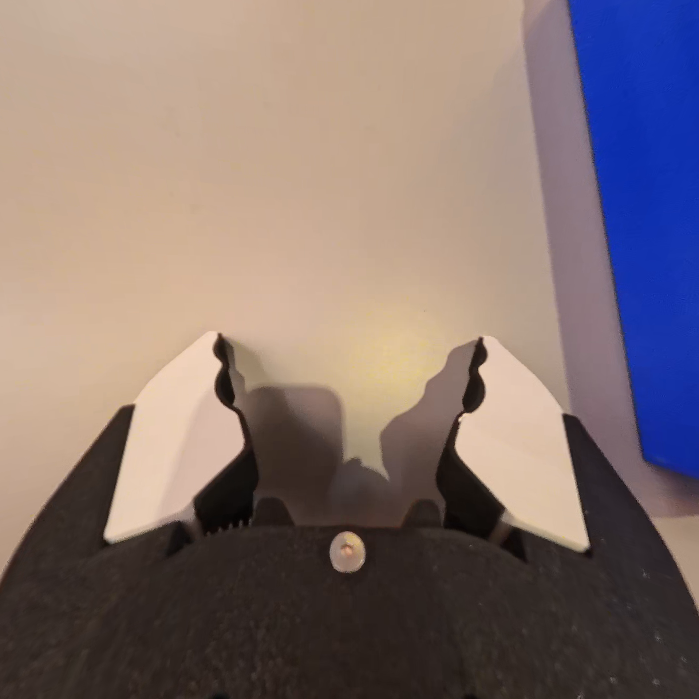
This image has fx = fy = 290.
Find the distance between point (8,167) and the camera.
Roughly 0.150 m

What's the straight distance from point (47,8) over to point (417,73)?
Roughly 0.209 m

camera to point (500,244) distance pls
Roughly 0.146 m

I want to know how far point (47,8) is from the camera.
Roughly 0.163 m

Do you think point (455,346) or point (230,517) is closer to the camera?
Point (230,517)

